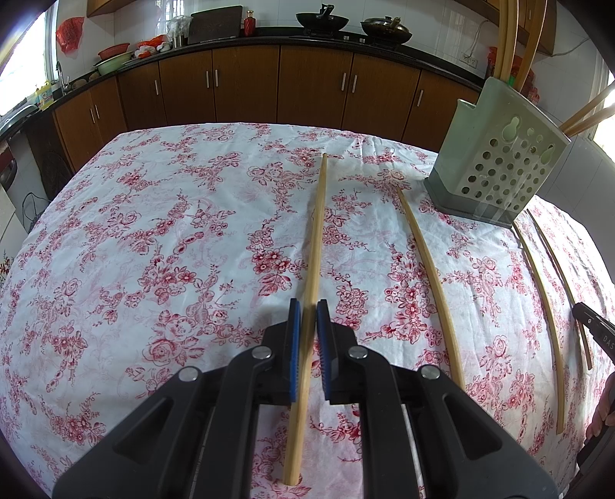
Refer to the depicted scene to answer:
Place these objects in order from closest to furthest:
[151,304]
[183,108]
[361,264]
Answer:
[151,304]
[361,264]
[183,108]

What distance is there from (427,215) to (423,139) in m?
1.357

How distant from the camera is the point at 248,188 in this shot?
195 mm

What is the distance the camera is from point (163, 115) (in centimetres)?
115.0

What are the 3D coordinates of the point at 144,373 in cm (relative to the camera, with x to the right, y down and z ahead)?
(-8.9, 6.8, 9.4)

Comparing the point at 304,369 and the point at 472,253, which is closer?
the point at 304,369

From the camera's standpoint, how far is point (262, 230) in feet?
0.544

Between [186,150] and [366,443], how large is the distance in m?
0.300

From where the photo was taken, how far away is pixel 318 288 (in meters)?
0.141

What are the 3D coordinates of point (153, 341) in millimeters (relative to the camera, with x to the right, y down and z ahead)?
(-87, 52, 107)

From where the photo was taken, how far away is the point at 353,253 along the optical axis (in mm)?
161

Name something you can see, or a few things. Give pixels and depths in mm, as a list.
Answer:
- long wooden chopstick [318,230]: 167 mm
- pale green perforated utensil holder [500,168]: 155 mm

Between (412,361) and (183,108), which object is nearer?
(412,361)

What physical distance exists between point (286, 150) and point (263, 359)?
226mm

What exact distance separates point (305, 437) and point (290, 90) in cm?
137.9

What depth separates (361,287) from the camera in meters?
0.144

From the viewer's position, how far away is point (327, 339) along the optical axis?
8.1cm

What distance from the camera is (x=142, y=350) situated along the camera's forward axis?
0.102 metres
